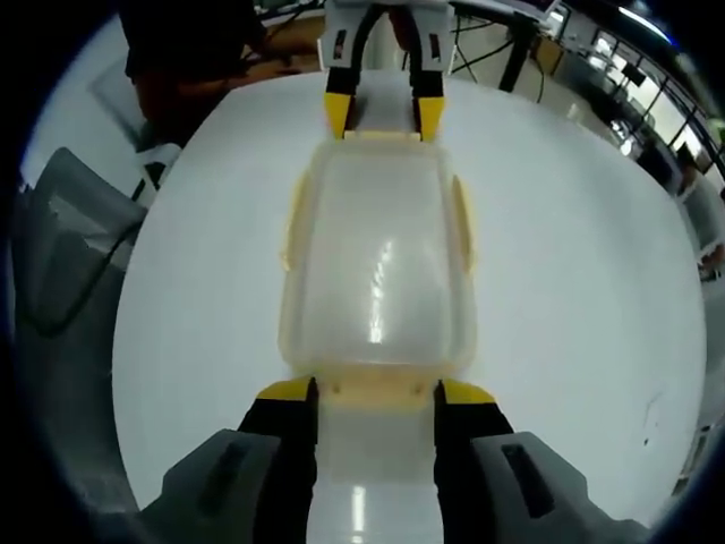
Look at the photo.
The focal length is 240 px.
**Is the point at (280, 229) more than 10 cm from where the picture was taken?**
Yes

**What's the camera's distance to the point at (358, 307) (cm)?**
About 13.5 cm.

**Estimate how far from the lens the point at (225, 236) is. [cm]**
Estimated at 15.3 cm.

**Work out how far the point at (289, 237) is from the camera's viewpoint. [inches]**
Around 5.7 in.

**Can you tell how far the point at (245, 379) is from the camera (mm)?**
About 121 mm from the camera.

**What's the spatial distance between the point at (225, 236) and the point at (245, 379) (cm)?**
The distance is about 10.2 cm.

